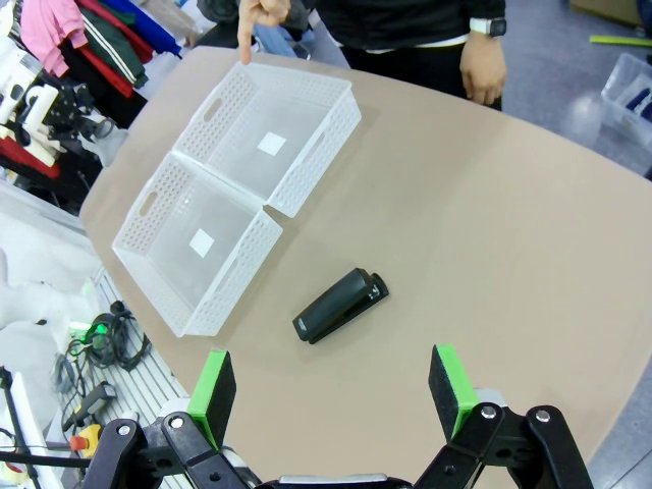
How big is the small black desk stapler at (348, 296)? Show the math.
Actual span ~ 11.9 cm
Edges: (297, 331), (379, 276)
Span in the image = sqrt((379 - 297)**2 + (331 - 276)**2) = 99 px
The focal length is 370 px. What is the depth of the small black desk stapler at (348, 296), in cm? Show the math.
Distance = focal length * actual span / span in the image = 370 * 11.9 / 99 = 44.5 cm
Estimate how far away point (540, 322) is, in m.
0.354
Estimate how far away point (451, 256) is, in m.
0.423
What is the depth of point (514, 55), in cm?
147.6
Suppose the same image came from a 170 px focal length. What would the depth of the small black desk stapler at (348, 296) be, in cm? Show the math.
Distance = focal length * actual span / span in the image = 170 * 11.9 / 99 = 20.4 cm
